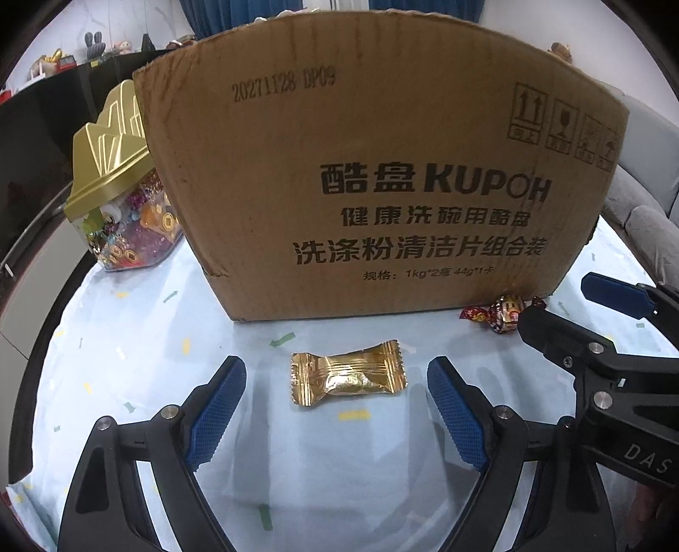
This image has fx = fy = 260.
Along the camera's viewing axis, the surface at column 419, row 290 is 5 in out.
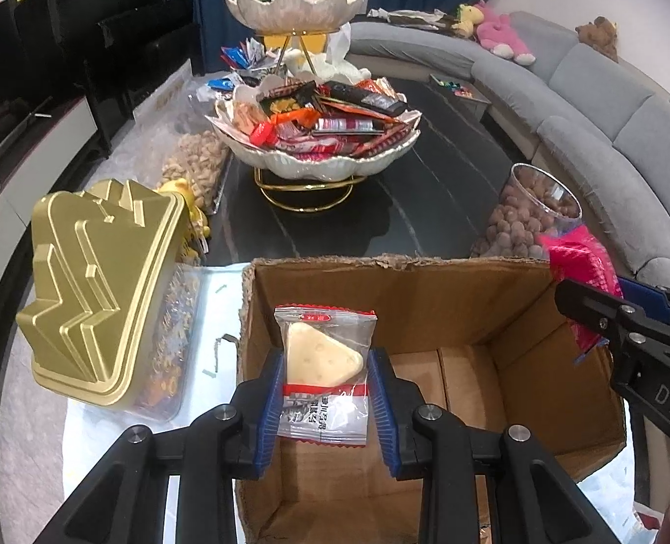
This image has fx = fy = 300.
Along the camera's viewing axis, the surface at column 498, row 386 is 10 in out.
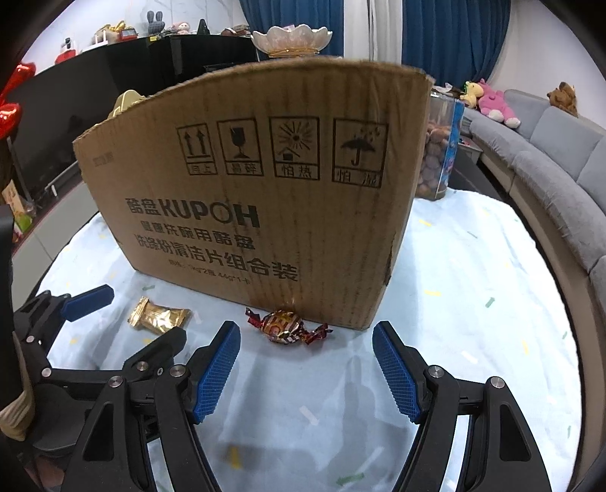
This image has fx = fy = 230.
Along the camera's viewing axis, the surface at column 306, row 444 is 4 in out.
